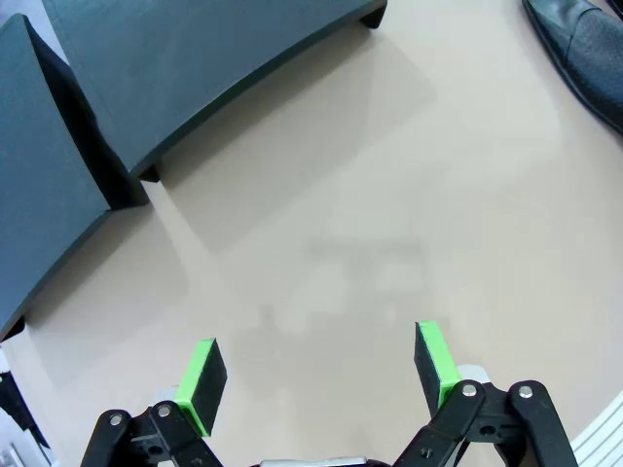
### What's the camera depth reading for point (x=523, y=219) in m? Leave out the unit.
0.230

### Give me the range from the camera to point (x=183, y=410). Give it in m. Leave out the unit.
0.104

### Is point (x=348, y=375) more in the foreground than point (x=208, y=421)? True or false?
False

### Point (x=164, y=171) vs point (x=553, y=243): is the first one nearer the camera? True or false?
False

